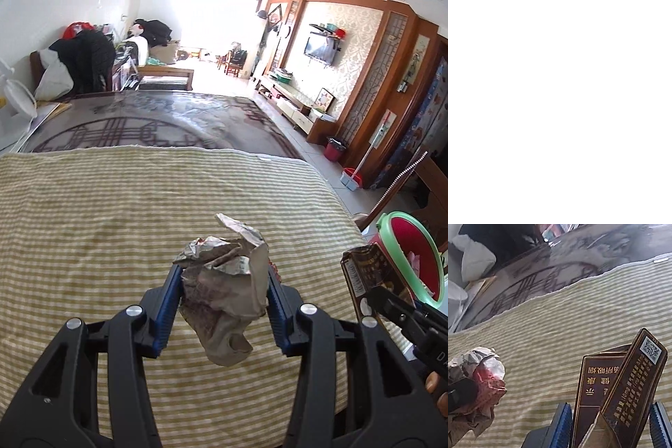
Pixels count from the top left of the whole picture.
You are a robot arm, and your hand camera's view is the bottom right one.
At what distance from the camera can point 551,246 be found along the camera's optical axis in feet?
2.498

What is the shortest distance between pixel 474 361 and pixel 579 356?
6.50 inches

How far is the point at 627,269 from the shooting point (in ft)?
1.363

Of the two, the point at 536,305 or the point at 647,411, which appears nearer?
the point at 647,411

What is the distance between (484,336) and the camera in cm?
53.4

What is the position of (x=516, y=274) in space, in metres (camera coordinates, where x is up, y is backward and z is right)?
(0.180, -0.725, -0.131)

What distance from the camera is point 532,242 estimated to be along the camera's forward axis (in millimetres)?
1065

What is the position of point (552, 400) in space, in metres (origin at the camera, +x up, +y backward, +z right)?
(-0.077, -0.298, -0.010)

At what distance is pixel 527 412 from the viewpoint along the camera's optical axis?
1.003 ft

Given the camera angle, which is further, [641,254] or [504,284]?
[504,284]

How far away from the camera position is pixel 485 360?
199mm

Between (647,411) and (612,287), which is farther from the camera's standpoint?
(612,287)

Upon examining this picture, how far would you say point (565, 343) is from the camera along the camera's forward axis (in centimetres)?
36.3

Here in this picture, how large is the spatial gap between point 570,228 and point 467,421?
66.41 inches

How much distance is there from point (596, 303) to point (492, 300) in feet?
1.243

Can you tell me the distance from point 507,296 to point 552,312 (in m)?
0.231

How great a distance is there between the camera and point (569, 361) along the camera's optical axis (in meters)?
0.331
